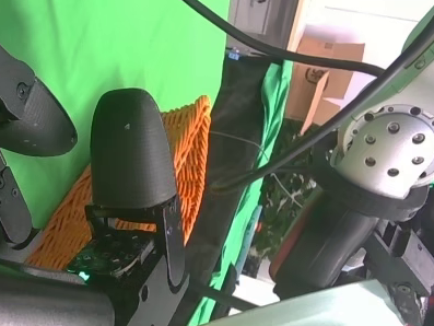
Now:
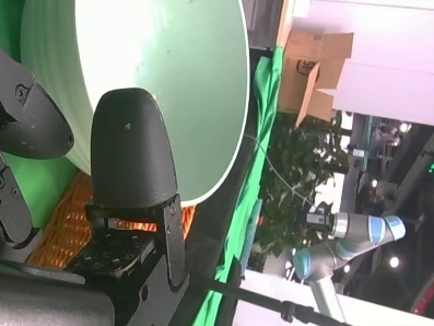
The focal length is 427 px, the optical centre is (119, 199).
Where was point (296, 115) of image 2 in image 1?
[302, 123]
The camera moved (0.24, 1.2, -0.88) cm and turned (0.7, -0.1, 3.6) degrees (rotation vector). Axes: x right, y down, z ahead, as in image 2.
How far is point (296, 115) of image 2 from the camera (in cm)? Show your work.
Same point in image 1: (302, 123)
Lens distortion: small
Without the rotation = (302, 123) rotated by (-0.7, 0.1, -3.6) degrees = (298, 117)
Disparity in x = 298 - 296 = 2 px, too small to triangulate
Depth by eye ≈ 249.7 cm
